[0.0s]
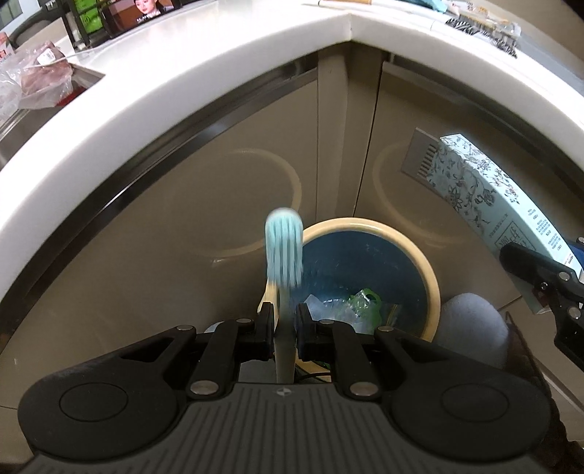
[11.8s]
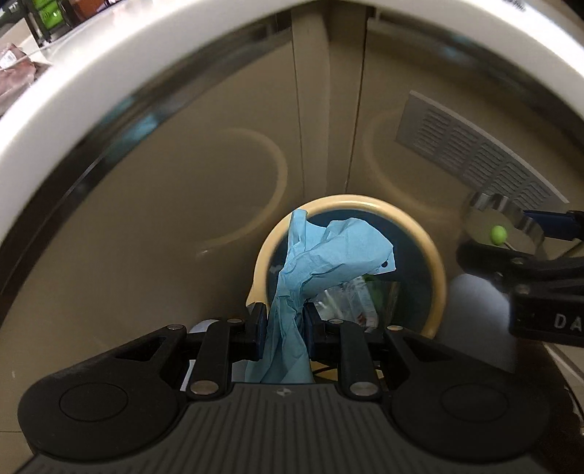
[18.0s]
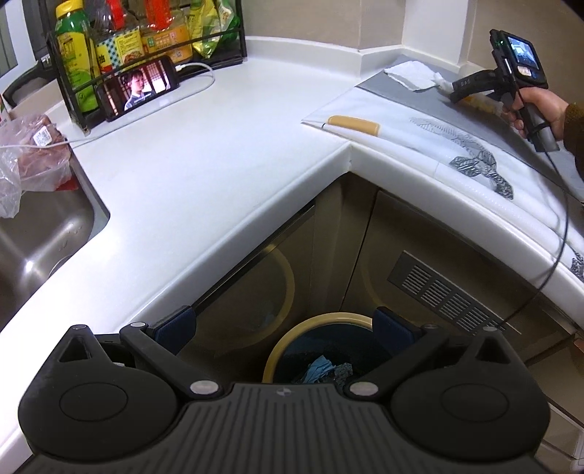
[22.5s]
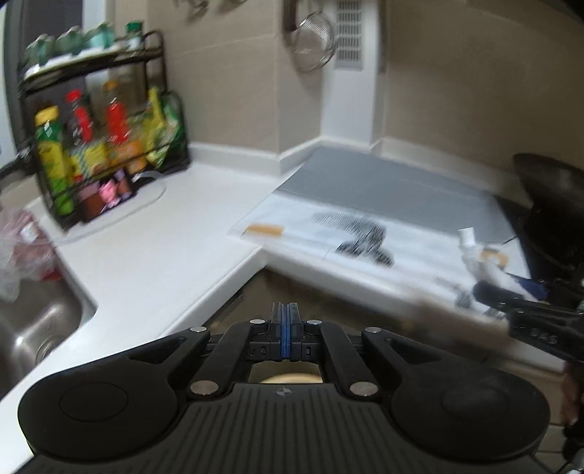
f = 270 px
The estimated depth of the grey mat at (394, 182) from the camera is 60 centimetres.
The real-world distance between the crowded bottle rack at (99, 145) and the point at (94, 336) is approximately 46 centimetres.
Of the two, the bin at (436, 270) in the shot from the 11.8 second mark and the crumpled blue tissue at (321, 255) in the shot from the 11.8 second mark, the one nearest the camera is the crumpled blue tissue.
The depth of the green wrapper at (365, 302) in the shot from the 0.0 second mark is 55 centimetres.
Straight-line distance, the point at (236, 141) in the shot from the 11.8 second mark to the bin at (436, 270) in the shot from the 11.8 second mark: 33 centimetres.
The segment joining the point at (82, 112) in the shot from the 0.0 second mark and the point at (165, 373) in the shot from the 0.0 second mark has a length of 21 centimetres.
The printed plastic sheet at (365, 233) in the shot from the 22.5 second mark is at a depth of 42 centimetres.
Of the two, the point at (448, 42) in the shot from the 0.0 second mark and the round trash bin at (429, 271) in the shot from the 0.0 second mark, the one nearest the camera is the point at (448, 42) in the shot from the 0.0 second mark.
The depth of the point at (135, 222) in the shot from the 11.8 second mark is 21 centimetres.
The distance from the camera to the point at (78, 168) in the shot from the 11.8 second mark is 14 centimetres.
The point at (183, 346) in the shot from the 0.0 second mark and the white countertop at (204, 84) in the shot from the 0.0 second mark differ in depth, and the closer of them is the point at (183, 346) in the shot from the 0.0 second mark.
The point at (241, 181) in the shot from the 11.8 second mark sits 30 centimetres from the camera.
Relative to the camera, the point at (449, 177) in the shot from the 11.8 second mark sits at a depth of 31 centimetres.
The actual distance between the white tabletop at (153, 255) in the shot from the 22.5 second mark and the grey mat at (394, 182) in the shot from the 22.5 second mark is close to 54 centimetres.
